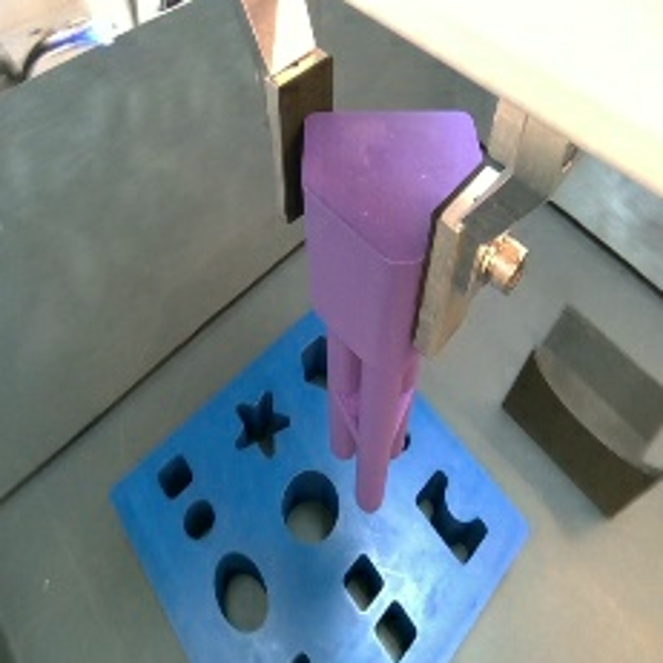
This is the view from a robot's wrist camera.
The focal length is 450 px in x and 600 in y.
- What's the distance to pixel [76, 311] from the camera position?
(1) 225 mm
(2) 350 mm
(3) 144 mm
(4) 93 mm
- (2)
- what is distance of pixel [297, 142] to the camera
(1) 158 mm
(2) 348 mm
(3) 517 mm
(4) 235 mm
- (1)
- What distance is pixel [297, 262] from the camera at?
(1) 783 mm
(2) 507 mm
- (2)
